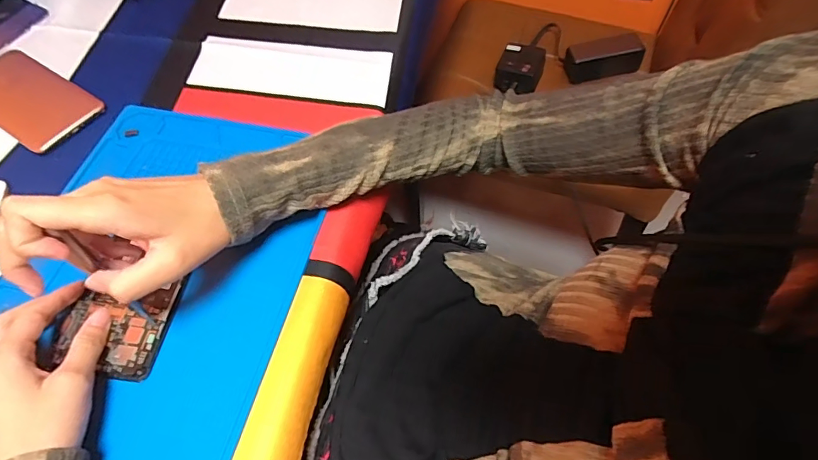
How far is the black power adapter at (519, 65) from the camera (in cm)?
85.9
